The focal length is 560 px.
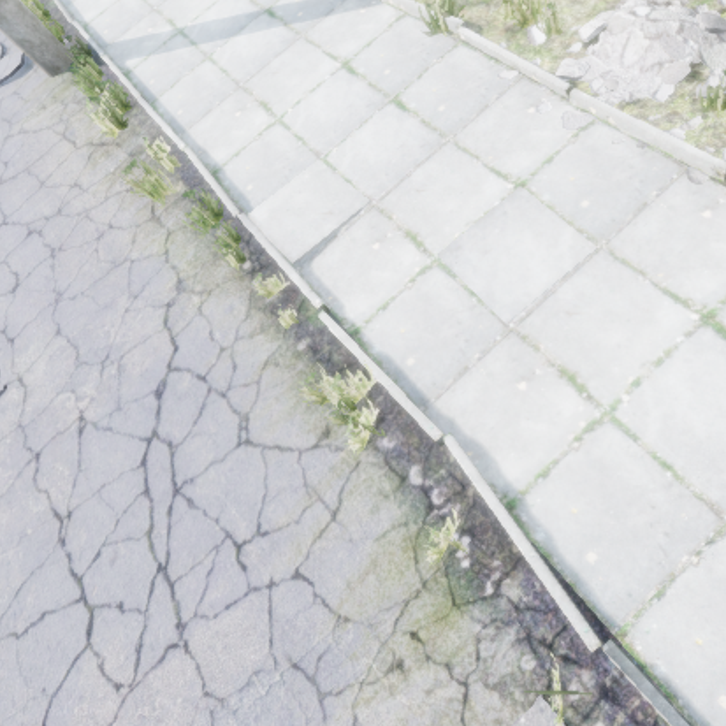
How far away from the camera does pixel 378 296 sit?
16.5ft

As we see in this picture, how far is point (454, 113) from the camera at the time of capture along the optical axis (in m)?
5.54

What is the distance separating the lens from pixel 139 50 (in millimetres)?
8466

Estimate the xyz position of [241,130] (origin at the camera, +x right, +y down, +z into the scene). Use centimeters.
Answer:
(-137, -274, 677)

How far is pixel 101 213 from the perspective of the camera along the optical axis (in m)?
7.16

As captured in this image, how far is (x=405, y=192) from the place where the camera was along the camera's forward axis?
5.38m

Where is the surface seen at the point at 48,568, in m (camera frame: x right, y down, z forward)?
(-2.60, 1.73, 5.30)

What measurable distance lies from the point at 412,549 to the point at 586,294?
91.6 inches

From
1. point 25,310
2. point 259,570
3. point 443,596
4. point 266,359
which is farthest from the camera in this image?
point 25,310

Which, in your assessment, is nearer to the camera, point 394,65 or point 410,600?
point 410,600

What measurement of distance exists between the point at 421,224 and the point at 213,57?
449cm

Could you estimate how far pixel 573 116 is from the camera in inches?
193

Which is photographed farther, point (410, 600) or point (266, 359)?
point (266, 359)

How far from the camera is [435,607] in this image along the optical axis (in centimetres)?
381

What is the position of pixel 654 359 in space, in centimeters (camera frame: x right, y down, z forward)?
(211, -3, 379)

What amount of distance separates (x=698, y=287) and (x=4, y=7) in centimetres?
952

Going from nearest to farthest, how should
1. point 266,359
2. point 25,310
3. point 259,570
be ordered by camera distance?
point 259,570
point 266,359
point 25,310

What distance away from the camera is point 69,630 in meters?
4.96

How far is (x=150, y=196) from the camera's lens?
6.55 metres

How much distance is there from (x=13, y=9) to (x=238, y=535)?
814 centimetres

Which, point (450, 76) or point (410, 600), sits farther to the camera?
point (450, 76)

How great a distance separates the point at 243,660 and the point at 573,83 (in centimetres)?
563

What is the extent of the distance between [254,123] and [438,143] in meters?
2.45
